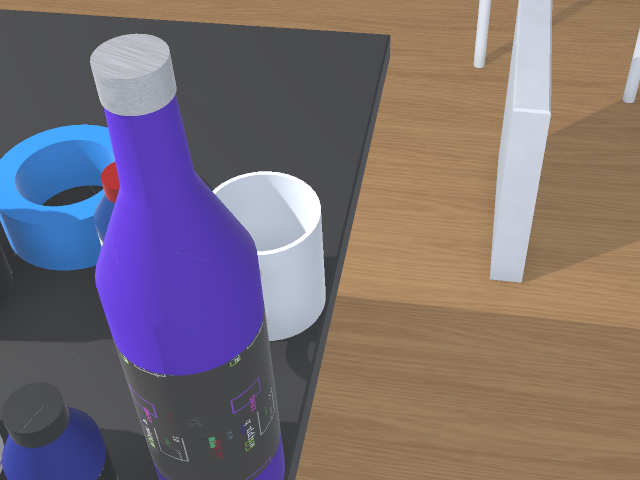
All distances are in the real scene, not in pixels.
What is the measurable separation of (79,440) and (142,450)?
4.48 inches

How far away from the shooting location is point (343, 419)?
160.9 centimetres

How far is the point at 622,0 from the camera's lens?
2.527 metres

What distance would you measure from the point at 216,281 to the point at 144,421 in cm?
11.7

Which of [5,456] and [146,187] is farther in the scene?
[5,456]

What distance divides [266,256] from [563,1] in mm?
2198

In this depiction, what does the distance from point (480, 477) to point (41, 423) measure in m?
1.191

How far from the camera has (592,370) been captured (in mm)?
1661

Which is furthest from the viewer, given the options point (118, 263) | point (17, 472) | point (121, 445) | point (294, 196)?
point (294, 196)

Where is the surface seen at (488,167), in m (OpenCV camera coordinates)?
(0.381, -0.164, 2.062)

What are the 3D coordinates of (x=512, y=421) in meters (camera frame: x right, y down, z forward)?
(0.336, 0.317, 1.592)

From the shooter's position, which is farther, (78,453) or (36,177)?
(36,177)

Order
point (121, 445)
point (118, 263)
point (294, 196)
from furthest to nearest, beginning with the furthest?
point (294, 196), point (121, 445), point (118, 263)

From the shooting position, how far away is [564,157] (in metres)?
2.075

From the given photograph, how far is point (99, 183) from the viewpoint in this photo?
2.448 ft

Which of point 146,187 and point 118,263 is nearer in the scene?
point 146,187

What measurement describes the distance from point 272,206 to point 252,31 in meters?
0.319

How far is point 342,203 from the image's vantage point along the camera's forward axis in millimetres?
722

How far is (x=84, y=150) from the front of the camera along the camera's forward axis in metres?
0.722

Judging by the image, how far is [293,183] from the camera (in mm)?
617

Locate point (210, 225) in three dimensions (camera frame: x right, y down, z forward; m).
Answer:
(-0.047, -0.006, 0.395)

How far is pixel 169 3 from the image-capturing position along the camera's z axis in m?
2.614

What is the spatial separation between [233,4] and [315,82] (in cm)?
185.3
